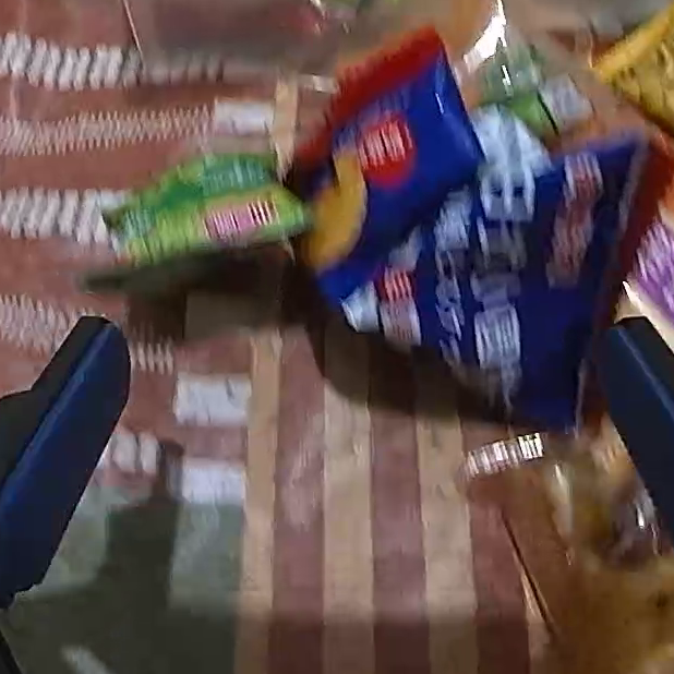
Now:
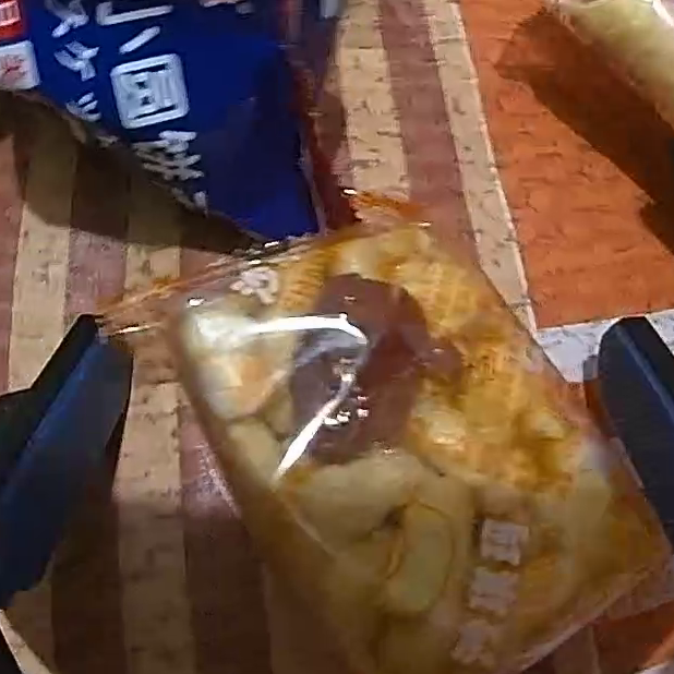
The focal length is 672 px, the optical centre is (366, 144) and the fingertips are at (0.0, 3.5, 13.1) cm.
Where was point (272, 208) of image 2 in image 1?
[550, 408]
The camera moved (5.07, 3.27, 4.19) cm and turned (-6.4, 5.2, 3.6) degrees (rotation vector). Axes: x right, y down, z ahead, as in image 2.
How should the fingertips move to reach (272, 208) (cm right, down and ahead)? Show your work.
In image 1: (550, 408)
Lens distortion: too large to triangulate
Depth ≈ 12.4 cm
Right of the camera = (x - centre x) * depth / focal length = (272 - 366) * 12.4 / 672 = -1.7 cm
Down from the camera = (y - centre y) * depth / focal length = (208 - 144) * 12.4 / 672 = 1.2 cm
Offset = (right, down, depth) - fingertips = (-1.7, 1.2, 12.4) - (0.0, 3.5, 13.1) = (-1.7, -2.3, -0.7) cm
Between the fingers? no
